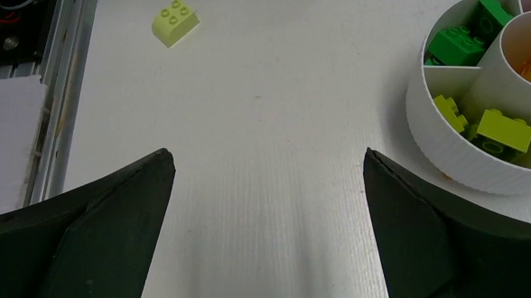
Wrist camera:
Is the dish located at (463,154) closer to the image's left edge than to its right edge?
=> no
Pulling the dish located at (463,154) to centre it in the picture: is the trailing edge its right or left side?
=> right
